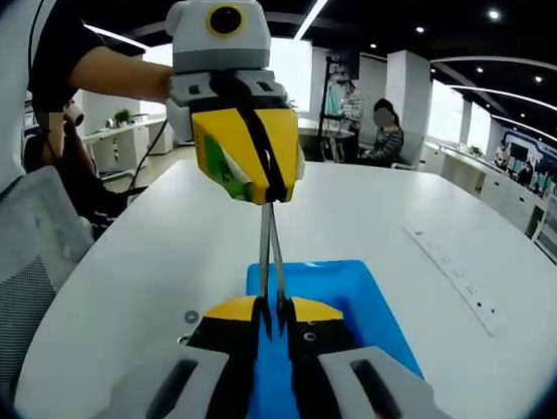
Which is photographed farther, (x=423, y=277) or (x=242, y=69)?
(x=423, y=277)

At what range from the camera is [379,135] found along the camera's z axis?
6.271ft

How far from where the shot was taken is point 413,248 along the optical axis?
315mm

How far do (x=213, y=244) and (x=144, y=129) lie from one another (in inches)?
144.43

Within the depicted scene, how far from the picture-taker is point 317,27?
2870 millimetres

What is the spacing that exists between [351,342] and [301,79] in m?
4.636

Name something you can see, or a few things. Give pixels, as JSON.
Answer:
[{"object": "container", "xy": [340, 304]}, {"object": "tweezers", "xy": [265, 250]}]

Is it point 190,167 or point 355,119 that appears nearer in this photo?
point 190,167

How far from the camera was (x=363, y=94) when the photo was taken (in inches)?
150.26

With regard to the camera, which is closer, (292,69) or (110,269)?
(110,269)

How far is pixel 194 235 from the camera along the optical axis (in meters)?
0.317

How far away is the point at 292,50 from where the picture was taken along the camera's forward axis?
3.501 metres

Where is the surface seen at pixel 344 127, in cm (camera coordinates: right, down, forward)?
(75.7, -93.0, 220.0)

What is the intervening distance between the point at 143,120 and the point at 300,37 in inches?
149.02

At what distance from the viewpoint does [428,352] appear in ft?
0.475

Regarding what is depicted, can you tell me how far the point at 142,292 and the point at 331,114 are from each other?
1.941 m

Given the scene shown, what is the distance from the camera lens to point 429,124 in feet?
12.001

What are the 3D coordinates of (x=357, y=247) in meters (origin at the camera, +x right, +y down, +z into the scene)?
(0.126, 0.061, 0.317)
